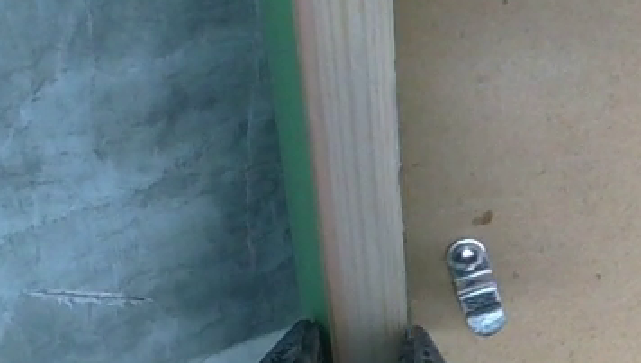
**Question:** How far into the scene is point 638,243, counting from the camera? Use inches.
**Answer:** 7.0

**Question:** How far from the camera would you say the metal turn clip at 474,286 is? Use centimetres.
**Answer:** 16.9

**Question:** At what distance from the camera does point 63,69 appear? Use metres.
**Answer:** 0.123

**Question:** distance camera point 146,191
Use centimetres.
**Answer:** 13.6

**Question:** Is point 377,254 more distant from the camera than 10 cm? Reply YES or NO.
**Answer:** YES

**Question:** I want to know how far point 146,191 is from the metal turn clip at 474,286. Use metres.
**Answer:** 0.075

